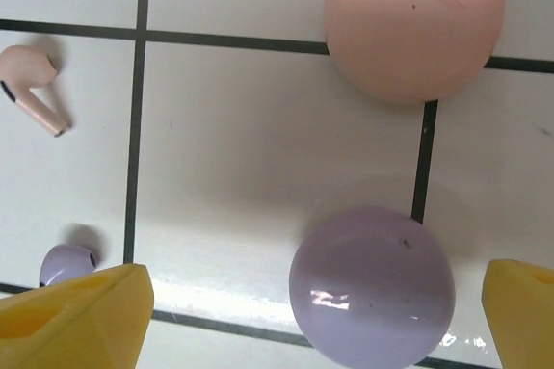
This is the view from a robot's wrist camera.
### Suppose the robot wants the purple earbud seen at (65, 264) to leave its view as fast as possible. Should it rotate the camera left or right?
right

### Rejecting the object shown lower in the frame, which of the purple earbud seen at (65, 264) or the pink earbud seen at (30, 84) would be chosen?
the pink earbud

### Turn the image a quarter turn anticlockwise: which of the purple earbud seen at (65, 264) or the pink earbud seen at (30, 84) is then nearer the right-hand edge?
the purple earbud

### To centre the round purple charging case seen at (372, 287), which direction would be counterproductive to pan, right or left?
left

